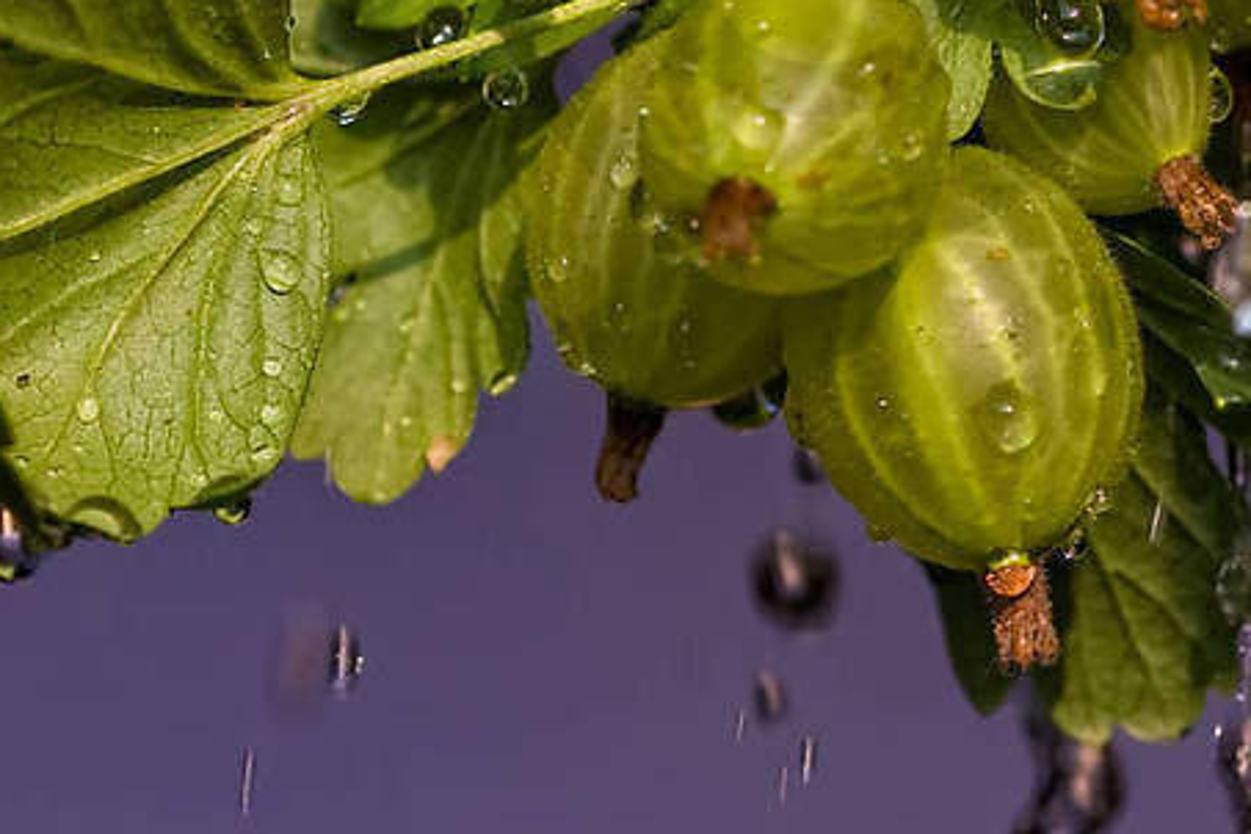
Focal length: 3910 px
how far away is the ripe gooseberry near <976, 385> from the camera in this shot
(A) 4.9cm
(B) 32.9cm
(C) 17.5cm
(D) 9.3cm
(C) 17.5cm
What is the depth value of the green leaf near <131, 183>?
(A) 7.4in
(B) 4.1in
(A) 7.4in
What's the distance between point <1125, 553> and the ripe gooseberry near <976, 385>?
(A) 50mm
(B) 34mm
(B) 34mm
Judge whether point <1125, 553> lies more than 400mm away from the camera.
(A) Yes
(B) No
(B) No
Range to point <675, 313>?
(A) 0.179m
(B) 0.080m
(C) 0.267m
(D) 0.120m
(A) 0.179m
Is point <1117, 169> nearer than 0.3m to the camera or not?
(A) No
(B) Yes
(B) Yes
